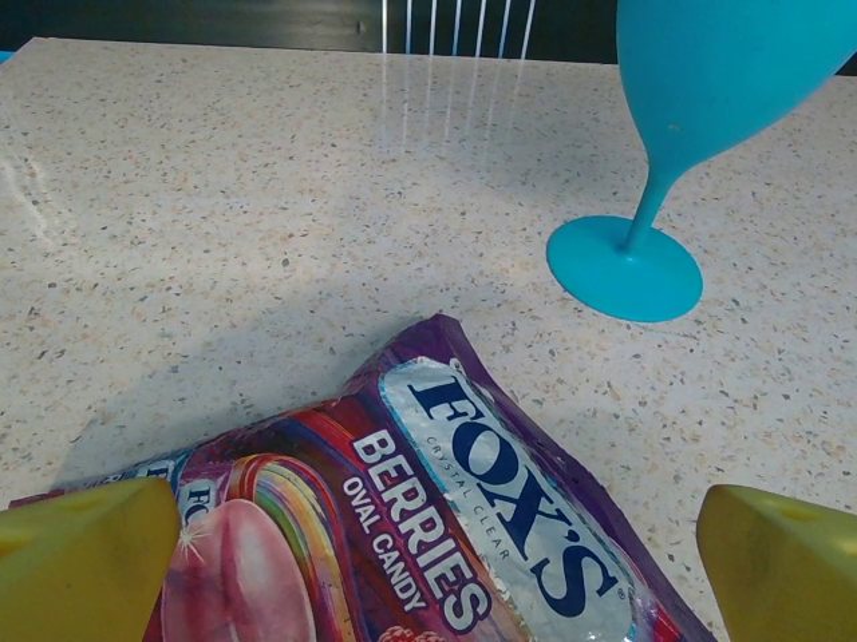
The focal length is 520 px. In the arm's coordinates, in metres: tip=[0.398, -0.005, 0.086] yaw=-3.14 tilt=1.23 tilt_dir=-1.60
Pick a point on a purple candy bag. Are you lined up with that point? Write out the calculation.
Purple candy bag: pixel (402, 535)
Spot straight below the gripper: (422, 586)
Offset right in the image ≈ -0.005 m
Offset up in the image ≈ 0.012 m
Image right, in the arm's axes = (cos(yaw), sin(yaw)) = (cos(-3.14), sin(-3.14)) = (-1.000, -0.002)
Image up, in the arm's axes = (-sin(yaw), cos(yaw)) = (0.002, -1.000)
Move = offset right × image right + offset up × image up = -0.005 × (-1.000, -0.002) + 0.012 × (0.002, -1.000) = (0.005, -0.012) m
Goal = tip + move = (0.398, -0.005) + (0.005, -0.012) = (0.403, -0.017) m
Distance to move = √(0.005² + (-0.012)²) = 0.013 m
Lined up (within 0.02 m)? 0.013 < 0.02, so yes
